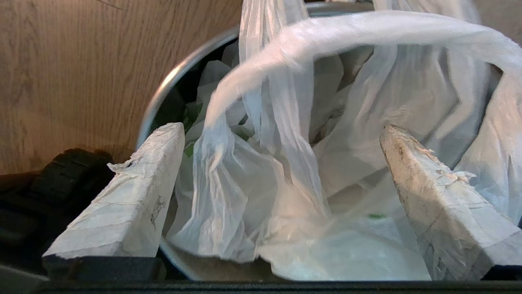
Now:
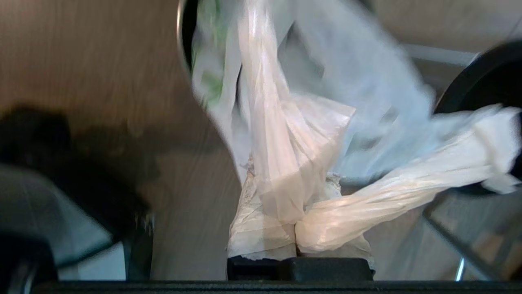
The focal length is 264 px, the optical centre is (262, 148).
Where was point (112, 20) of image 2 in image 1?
[161, 54]
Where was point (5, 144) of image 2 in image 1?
[38, 221]
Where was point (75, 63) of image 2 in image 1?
[124, 100]
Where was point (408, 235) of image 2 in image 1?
out of view
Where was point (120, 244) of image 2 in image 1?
out of view
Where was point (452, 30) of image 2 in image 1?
out of view
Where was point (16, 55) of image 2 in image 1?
[70, 92]
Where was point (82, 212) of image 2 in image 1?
out of view
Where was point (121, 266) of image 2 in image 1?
out of view
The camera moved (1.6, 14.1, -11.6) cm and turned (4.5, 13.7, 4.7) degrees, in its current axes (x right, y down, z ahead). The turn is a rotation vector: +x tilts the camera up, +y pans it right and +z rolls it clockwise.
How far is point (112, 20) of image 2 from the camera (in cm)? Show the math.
Same point in image 1: (161, 54)
Lens distortion: small
Without the rotation = (161, 54) rotated by (-4.5, -13.7, -4.7) degrees = (76, 78)
Parallax in y = 78 - 20 = 58 px
Pixels from centre = 78 - 148 = -70 px
Depth = (focal length * move down - pixels from centre * move ahead) / parallax = (264 * 14.1 - (-70) * (-11.6)) / 58 = (3722.4 - 812) / 58 = 2910.4 / 58 = 50.2 cm
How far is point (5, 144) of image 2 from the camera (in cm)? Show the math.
Same point in image 1: (38, 221)
Lens distortion: small
Without the rotation = (38, 221) rotated by (-4.5, -13.7, -4.7) degrees = (-102, 298)
Parallax in y = 298 - 144 = 154 px
Pixels from centre = 298 - 148 = 150 px
Depth = (focal length * move down - pixels from centre * move ahead) / parallax = (264 * 14.1 - 150 * (-11.6)) / 154 = (3722.4 - (-1740)) / 154 = 5462.4 / 154 = 35.5 cm
